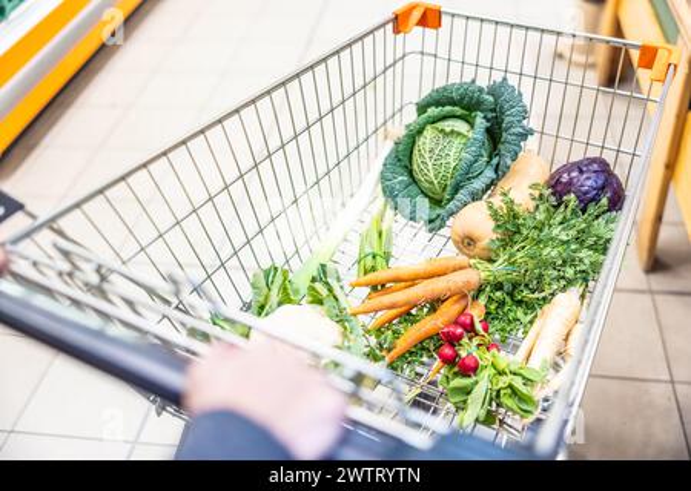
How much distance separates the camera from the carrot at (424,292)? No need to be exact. 1.5 meters
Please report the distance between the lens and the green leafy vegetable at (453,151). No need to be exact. 1.5 meters
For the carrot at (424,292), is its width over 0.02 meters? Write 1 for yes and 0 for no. 1
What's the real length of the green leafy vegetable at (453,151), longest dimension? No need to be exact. 0.3 meters
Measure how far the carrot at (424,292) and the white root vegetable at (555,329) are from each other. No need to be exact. 0.2 meters
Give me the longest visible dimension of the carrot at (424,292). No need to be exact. 0.2 meters
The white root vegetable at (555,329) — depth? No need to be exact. 1.4 meters
